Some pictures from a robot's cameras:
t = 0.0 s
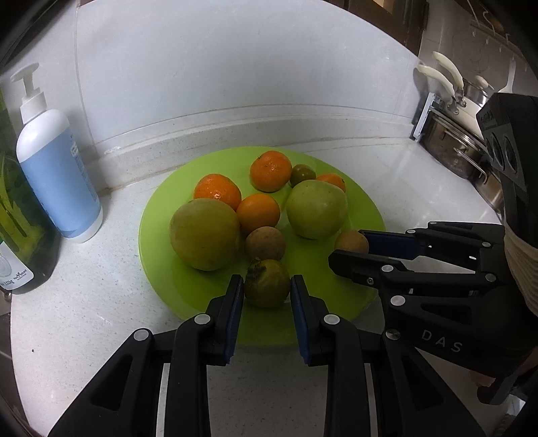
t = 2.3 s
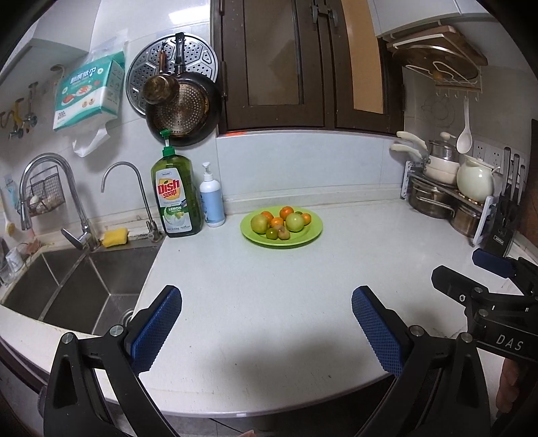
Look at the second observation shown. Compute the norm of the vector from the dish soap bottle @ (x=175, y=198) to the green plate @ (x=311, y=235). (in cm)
35.8 centimeters
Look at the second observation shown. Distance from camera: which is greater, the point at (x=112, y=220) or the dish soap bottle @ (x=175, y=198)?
the point at (x=112, y=220)
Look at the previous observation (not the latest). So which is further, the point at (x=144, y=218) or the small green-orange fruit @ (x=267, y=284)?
the point at (x=144, y=218)
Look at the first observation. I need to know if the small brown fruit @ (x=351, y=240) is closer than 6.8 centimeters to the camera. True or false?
false
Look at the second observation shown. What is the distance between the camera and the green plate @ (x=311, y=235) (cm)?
49.9 centimeters
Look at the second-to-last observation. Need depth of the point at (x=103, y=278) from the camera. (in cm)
13.4 centimeters
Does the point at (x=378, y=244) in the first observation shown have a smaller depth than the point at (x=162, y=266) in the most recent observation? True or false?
true
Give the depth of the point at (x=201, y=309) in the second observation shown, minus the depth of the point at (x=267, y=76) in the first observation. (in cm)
11.0 centimeters
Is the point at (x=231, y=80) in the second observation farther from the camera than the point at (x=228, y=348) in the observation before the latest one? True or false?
true
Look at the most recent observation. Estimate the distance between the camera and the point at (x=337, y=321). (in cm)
29.4 centimeters
